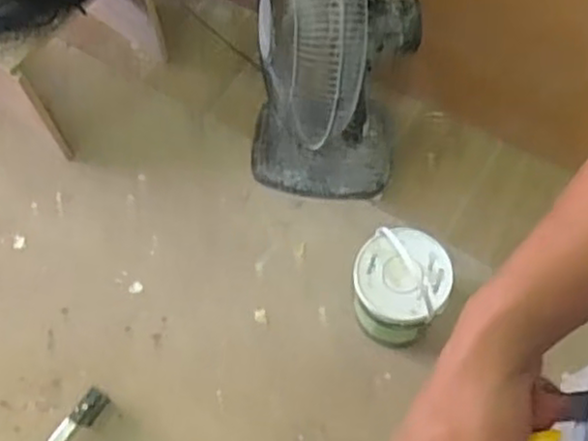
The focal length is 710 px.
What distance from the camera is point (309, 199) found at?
5.174 ft

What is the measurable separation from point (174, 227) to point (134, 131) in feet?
0.837

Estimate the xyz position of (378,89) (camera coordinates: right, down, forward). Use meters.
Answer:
(0.202, -0.312, 1.706)

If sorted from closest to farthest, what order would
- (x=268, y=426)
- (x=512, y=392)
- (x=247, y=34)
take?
1. (x=512, y=392)
2. (x=268, y=426)
3. (x=247, y=34)

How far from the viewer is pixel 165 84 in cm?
170.3

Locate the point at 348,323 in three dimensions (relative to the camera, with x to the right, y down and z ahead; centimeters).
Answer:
(11.2, 21.1, 146.0)

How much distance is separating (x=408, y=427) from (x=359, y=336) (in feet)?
3.428

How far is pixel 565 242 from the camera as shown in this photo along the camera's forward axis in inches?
14.43

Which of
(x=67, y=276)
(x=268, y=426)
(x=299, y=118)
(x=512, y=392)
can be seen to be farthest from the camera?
(x=67, y=276)

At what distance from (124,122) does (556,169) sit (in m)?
0.984

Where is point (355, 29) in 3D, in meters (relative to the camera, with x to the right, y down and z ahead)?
(0.101, -0.315, 1.180)

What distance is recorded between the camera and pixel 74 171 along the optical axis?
1.605 meters

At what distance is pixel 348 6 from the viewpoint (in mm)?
1157

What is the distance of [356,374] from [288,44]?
653mm

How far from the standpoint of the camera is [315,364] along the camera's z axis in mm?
1424

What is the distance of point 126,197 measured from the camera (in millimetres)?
1602

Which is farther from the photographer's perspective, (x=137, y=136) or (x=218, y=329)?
(x=137, y=136)

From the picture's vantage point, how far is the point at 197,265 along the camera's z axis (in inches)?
60.80

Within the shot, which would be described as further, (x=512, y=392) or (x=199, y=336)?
(x=199, y=336)

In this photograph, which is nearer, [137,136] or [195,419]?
[195,419]

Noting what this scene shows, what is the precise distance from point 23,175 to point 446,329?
984 millimetres

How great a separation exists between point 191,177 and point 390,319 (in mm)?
604

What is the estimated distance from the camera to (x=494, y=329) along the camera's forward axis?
369 mm
